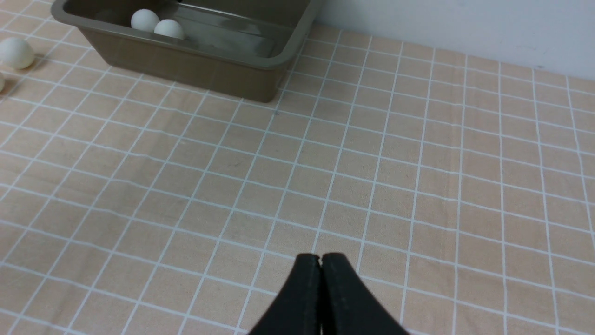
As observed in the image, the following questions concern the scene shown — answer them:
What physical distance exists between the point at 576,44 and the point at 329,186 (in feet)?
1.350

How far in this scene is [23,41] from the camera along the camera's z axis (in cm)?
55.8

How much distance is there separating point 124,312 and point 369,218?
259 millimetres

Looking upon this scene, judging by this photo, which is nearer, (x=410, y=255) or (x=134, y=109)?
(x=410, y=255)

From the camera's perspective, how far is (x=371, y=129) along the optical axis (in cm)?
54.1

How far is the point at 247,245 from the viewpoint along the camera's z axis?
1.425 ft

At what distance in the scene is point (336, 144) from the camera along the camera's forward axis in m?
0.522

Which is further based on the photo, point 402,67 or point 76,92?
point 402,67

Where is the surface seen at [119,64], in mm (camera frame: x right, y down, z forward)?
(-254, -151, 576)

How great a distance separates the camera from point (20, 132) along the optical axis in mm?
511

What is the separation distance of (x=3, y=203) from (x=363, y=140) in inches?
16.10

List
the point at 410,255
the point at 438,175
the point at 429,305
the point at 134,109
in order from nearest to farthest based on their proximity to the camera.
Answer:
1. the point at 429,305
2. the point at 410,255
3. the point at 438,175
4. the point at 134,109

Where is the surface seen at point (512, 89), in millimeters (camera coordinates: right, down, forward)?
(291, -122, 599)

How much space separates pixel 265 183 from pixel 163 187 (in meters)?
0.113

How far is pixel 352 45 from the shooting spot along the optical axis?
64.1 centimetres

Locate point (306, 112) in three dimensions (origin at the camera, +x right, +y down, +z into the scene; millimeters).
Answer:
(-1, -82, 553)

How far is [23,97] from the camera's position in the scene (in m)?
0.545

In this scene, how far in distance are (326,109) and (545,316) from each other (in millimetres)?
338

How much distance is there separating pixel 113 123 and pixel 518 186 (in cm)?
49.6

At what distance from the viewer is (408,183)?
492mm

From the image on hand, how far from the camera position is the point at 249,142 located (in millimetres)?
519

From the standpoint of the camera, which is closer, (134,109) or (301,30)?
(301,30)

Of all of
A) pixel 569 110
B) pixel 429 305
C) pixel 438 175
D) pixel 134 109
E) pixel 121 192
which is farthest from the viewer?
pixel 569 110
